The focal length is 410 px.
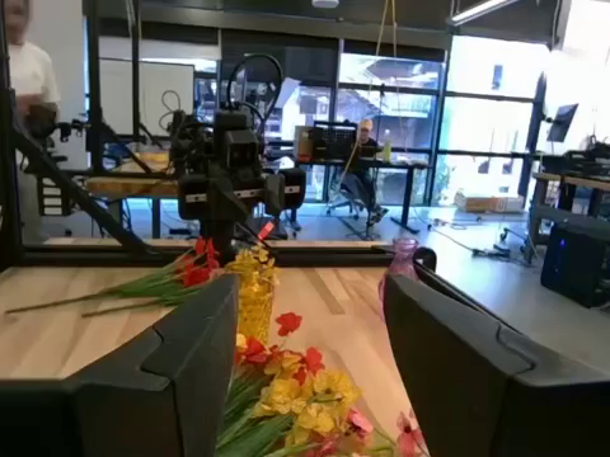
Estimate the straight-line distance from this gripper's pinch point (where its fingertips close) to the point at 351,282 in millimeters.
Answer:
639

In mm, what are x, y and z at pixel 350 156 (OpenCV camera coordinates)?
(452, -731, 4208)

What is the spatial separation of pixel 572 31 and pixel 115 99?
4.900m

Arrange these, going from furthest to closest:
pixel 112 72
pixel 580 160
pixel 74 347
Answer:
pixel 580 160, pixel 112 72, pixel 74 347

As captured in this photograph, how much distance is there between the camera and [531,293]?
3.061 meters

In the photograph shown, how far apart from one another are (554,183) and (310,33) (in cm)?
286.5

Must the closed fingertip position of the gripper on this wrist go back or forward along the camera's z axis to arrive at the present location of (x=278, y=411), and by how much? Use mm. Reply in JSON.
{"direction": "forward", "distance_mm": 215}

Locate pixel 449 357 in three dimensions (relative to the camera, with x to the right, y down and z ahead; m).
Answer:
(0.027, 0.024, 0.078)

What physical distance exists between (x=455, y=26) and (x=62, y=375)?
537.6 cm

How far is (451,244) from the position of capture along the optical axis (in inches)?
165.14

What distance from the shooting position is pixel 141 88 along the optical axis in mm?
2822

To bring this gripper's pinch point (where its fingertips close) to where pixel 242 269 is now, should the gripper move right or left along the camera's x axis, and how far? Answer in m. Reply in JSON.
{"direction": "left", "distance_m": 0.077}

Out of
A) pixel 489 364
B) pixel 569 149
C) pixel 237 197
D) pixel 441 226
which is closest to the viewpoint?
pixel 489 364

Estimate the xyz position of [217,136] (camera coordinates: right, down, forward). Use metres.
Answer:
(-0.133, -0.141, 0.620)

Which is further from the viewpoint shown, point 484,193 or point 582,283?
point 484,193

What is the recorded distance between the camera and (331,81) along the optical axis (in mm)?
4672

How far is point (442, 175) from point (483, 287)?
2.254m

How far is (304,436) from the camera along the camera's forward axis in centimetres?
32.2

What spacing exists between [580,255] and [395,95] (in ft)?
8.845

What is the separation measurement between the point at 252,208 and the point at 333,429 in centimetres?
35.7

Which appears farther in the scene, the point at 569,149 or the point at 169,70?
the point at 569,149

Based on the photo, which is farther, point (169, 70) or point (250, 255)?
point (169, 70)

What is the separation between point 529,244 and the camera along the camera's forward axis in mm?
3738

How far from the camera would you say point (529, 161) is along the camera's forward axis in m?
5.112

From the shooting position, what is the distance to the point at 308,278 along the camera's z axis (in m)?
0.737

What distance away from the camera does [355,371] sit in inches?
18.32

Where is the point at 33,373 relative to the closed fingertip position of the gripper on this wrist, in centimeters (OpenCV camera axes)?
(-28.0, 13.1, 29.2)
